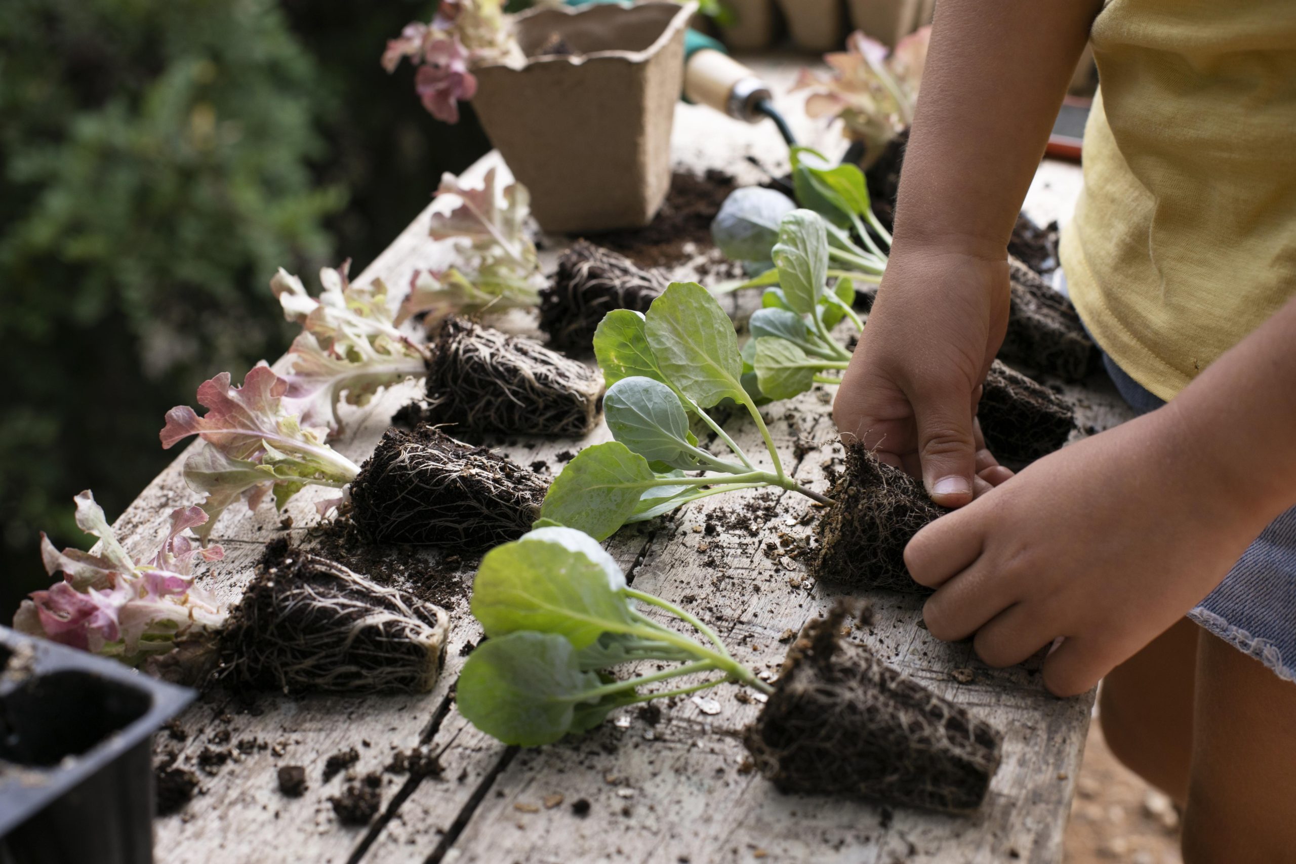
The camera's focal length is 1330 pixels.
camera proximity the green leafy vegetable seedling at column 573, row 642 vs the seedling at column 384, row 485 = The green leafy vegetable seedling
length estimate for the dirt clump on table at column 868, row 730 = 0.053 m
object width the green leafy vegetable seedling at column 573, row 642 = 0.049 m
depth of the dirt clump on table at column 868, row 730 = 0.300 m
